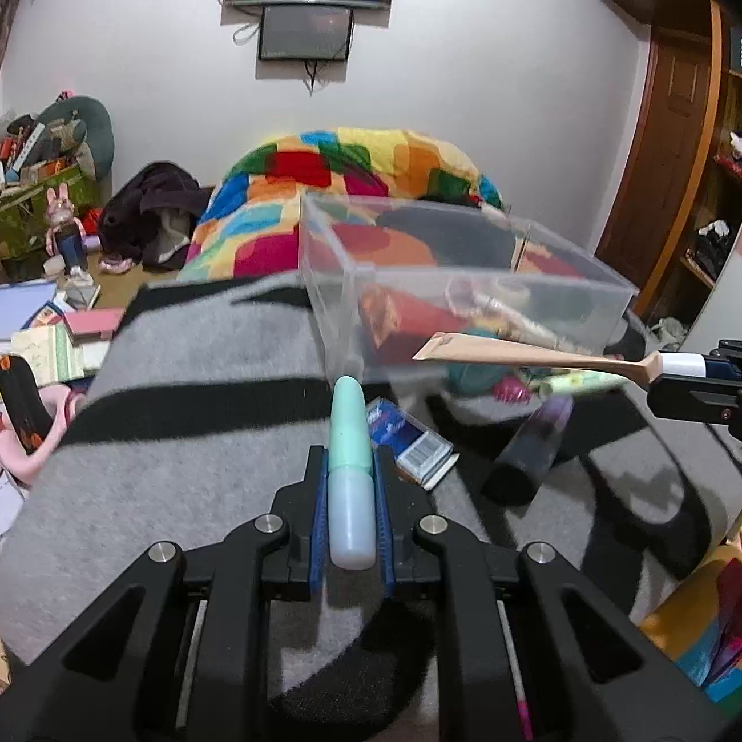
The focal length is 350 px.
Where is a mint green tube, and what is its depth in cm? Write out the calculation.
Pixel: (351, 488)
Opposite edges: (328, 474), (371, 472)
Size in pixels = sqrt((371 - 328)^2 + (474 - 472)^2) = 43 px
Real size ≈ 1.3 cm
Depth = focal length * real size / size in pixels = 350 * 1.3 / 43 = 10.6 cm
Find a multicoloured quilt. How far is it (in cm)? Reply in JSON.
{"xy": [255, 243], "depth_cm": 48.2}
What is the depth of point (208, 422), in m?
0.169
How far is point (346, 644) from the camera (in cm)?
9.5
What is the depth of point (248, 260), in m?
0.448
